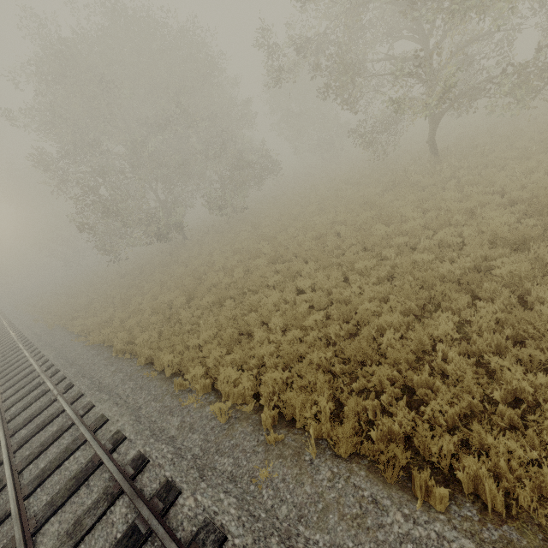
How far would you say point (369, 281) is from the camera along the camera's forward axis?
8258 mm

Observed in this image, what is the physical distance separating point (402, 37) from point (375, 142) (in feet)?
17.3

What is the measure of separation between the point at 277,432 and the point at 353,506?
173cm

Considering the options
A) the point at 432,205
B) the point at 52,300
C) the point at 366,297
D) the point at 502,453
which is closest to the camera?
the point at 502,453

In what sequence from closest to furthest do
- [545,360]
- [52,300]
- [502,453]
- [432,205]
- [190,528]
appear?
[502,453] < [190,528] < [545,360] < [432,205] < [52,300]

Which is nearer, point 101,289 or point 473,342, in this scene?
point 473,342

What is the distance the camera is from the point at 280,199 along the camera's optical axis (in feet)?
80.8

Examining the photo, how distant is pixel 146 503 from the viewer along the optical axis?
14.9 ft

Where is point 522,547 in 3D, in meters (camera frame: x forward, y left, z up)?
(2.80, -2.54, -2.79)

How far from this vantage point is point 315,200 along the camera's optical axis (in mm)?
19000

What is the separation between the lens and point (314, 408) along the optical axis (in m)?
4.95

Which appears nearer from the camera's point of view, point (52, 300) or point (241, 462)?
point (241, 462)

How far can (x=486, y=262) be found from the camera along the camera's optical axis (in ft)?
23.0

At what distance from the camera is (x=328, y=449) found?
4.47 m

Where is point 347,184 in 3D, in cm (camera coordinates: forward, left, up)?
(1923, -514, 628)

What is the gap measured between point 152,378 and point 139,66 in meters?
23.8

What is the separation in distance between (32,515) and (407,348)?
8.07 m

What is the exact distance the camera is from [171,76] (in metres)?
18.9

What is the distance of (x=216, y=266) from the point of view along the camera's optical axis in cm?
1481

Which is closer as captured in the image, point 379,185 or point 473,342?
point 473,342
